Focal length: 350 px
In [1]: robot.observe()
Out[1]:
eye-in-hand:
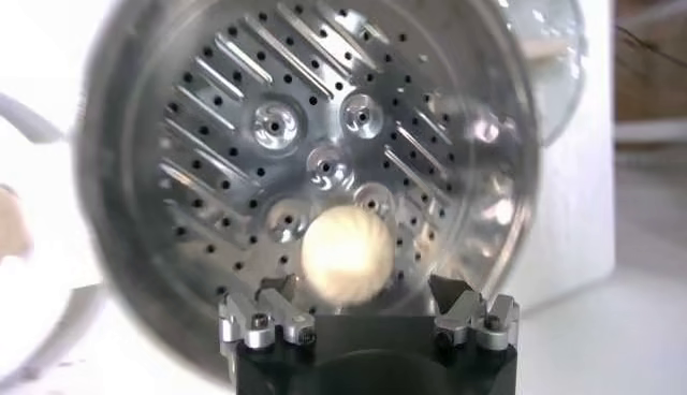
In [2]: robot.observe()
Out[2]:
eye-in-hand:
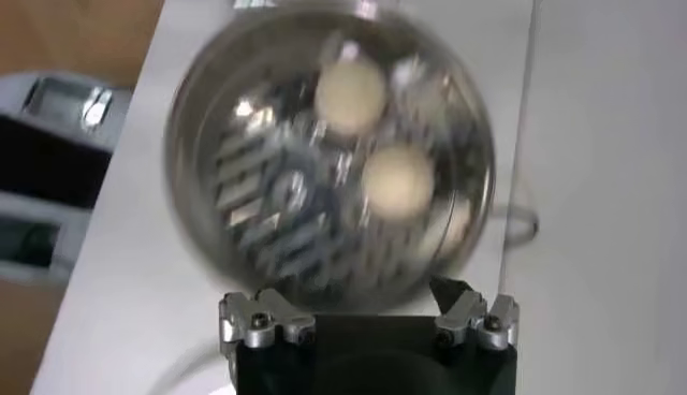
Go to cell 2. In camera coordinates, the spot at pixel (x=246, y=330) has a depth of 14.2 cm.
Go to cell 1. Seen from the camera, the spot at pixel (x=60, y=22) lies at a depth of 35.6 cm.
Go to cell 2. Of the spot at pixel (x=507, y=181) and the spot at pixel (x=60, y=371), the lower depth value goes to the spot at pixel (x=60, y=371).
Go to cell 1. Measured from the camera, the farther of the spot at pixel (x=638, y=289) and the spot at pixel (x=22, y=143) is the spot at pixel (x=638, y=289).
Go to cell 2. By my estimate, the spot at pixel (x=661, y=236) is 57.9 cm from the camera.
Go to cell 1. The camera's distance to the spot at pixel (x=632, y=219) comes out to 73.1 cm.
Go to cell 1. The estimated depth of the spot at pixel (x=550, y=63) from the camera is 57.0 cm.
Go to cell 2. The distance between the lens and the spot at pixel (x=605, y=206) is 57.7 cm.
